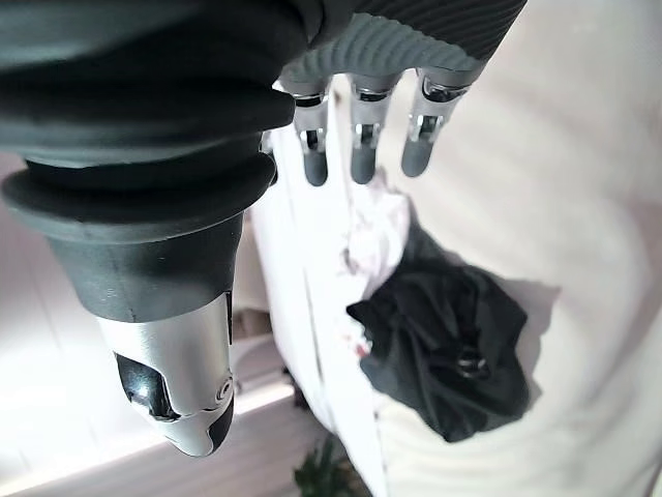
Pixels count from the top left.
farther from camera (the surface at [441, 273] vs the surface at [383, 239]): surface at [383, 239]
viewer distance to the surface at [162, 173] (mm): 52
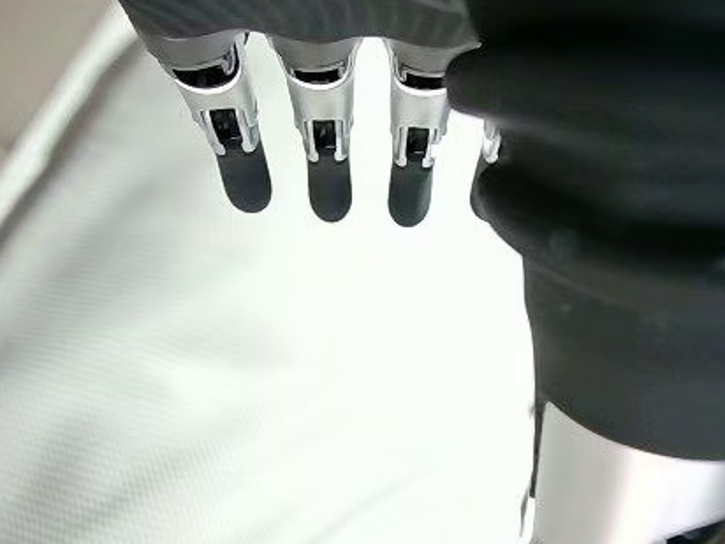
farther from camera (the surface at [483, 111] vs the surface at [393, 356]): surface at [393, 356]
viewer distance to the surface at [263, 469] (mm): 289
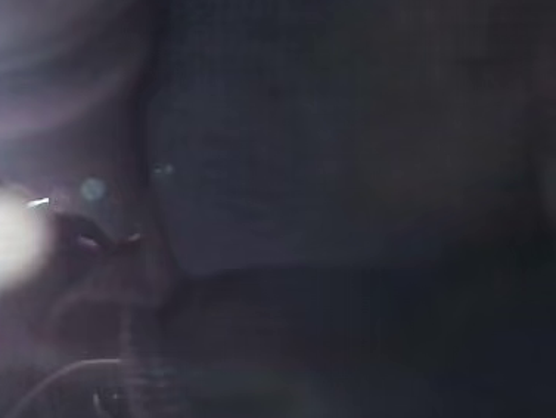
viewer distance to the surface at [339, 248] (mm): 89
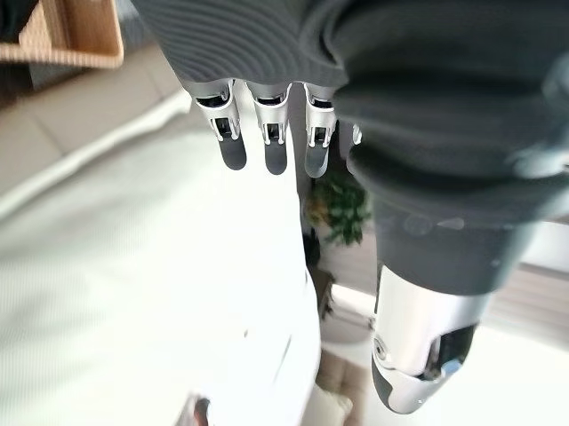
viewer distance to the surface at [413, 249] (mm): 62
